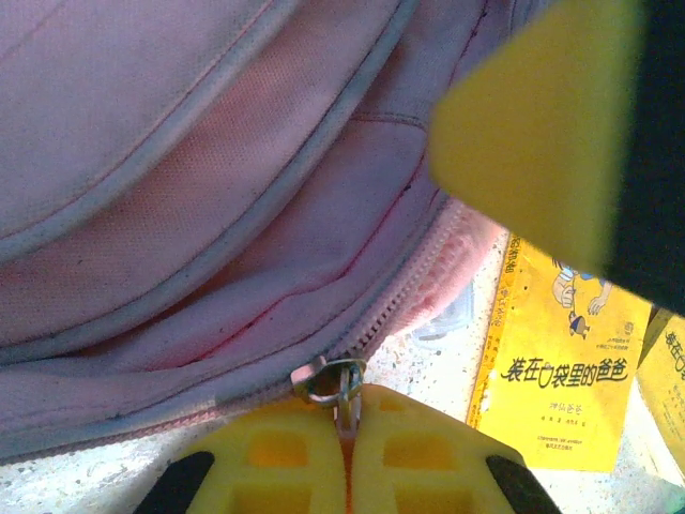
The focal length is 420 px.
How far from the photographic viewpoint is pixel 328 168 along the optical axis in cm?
11.5

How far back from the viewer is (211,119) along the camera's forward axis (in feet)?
0.32

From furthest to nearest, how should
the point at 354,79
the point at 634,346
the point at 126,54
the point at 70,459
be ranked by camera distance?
the point at 634,346, the point at 70,459, the point at 354,79, the point at 126,54

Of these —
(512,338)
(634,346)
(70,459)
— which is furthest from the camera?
(634,346)

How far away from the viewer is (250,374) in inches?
3.05

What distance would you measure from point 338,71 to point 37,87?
6.9 cm

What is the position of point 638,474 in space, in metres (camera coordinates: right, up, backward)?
(0.247, -0.182, -0.344)

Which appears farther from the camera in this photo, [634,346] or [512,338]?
[634,346]

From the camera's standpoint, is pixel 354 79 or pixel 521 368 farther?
pixel 521 368

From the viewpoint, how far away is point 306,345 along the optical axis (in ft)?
0.26

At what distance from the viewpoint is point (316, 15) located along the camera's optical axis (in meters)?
0.11

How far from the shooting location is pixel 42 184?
0.278 feet

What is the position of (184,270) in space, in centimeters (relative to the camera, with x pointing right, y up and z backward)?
(-3.7, -0.3, -9.9)

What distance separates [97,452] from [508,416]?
0.21 metres

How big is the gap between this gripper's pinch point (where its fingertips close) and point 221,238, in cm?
5.0

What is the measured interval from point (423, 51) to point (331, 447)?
112 mm

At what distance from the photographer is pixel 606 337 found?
0.949 ft

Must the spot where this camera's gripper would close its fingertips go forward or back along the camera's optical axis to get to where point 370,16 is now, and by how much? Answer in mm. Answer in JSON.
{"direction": "forward", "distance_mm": 21}

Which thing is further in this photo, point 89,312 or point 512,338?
point 512,338

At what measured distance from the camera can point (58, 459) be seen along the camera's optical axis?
15.0cm

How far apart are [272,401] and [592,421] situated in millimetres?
293

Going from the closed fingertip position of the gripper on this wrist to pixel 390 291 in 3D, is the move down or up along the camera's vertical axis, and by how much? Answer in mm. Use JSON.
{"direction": "up", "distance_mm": 27}

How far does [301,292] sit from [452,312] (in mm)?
146

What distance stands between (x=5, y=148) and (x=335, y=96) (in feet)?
0.25

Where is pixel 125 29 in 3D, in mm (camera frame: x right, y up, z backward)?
(-47, 49, -89)

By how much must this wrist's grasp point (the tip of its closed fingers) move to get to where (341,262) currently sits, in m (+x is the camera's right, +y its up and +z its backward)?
(-0.001, 0.033, -0.004)

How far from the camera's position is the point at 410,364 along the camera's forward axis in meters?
0.23
